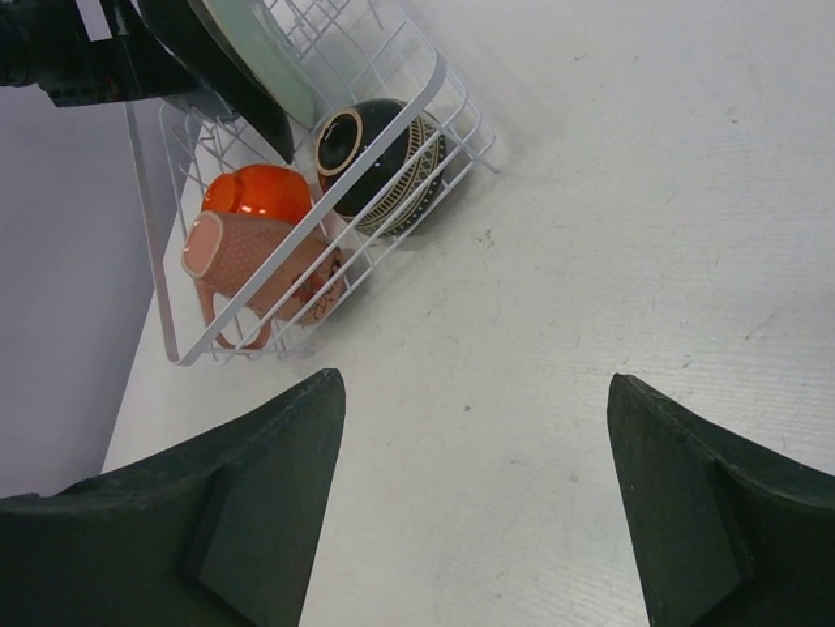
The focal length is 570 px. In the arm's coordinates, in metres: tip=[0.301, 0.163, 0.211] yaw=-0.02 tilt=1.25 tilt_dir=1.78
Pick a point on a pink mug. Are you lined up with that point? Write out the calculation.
Pink mug: pixel (231, 242)
Where the gripper would land if lowered vertically: (693, 439)
Error right in the image: about -0.275 m
Error up in the image: about 0.142 m
Image right, in the arm's axes = (cos(yaw), sin(yaw)) = (cos(-0.02), sin(-0.02)) = (1.000, -0.020)
Image up, in the arm's axes = (-sin(yaw), cos(yaw)) = (0.020, 1.000)
Move = error right * image right + error up * image up = -0.275 * (1.000, -0.020) + 0.142 * (0.020, 1.000) = (-0.272, 0.147) m
Target = tip + move = (0.301, 0.163) + (-0.272, 0.147) = (0.029, 0.310) m
Distance to move = sqrt((-0.272)^2 + 0.147^2) = 0.309 m
Lined up (within 0.02 m)? 0.309 >= 0.02, so no
